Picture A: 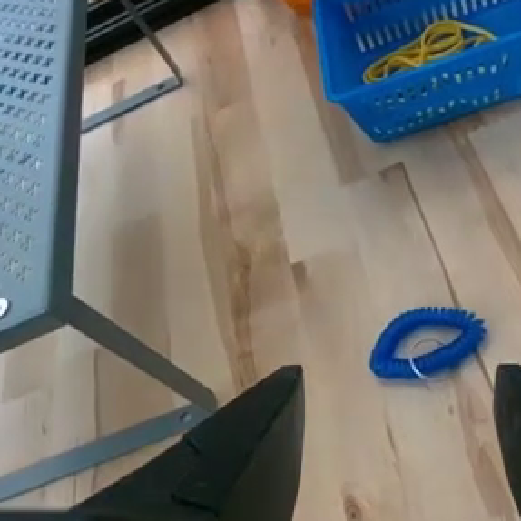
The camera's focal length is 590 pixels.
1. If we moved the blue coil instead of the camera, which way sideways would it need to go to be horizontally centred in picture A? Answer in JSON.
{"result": "left"}
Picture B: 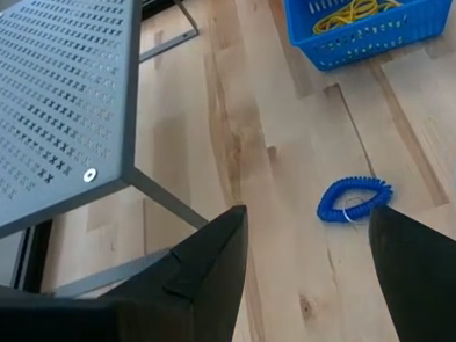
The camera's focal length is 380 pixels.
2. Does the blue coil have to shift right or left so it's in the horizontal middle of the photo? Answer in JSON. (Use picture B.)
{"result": "left"}
